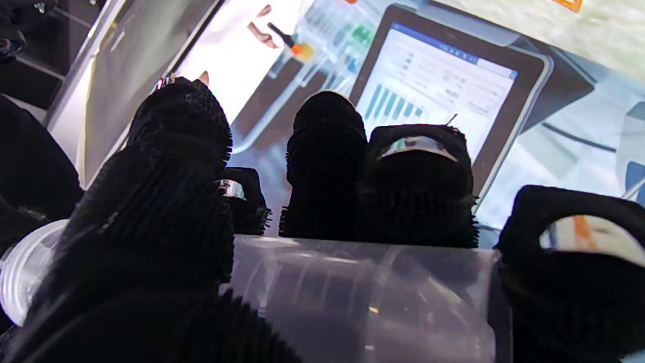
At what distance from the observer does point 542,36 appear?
501mm

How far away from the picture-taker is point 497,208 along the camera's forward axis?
2.134 feet

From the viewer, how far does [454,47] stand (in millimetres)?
804

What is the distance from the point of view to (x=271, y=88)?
3.575 feet

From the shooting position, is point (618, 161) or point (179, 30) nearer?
point (618, 161)

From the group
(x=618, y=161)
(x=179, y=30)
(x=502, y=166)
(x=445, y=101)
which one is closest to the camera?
(x=618, y=161)

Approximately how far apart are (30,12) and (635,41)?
436 millimetres

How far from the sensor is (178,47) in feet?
5.09

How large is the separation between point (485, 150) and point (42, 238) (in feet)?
2.23

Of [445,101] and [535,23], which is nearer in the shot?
[535,23]

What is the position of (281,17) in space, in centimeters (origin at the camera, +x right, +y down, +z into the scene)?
(-11.4, -45.4, 113.5)

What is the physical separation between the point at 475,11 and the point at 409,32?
294 millimetres

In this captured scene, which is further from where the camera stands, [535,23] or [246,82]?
[246,82]

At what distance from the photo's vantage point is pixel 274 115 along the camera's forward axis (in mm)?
1040

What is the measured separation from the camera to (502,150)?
680 millimetres

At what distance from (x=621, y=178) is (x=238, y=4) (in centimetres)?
118.5

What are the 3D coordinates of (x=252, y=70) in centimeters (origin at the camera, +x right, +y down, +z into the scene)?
(-19.5, -30.9, 114.2)

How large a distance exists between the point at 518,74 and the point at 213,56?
0.95m

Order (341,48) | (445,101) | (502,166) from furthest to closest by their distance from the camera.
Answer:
(341,48)
(445,101)
(502,166)

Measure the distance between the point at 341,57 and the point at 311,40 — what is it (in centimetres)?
13.2

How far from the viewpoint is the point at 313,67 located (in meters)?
1.02

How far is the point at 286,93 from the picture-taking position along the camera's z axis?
104.4 centimetres

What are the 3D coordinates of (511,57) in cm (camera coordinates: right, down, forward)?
(32.9, -21.6, 72.5)
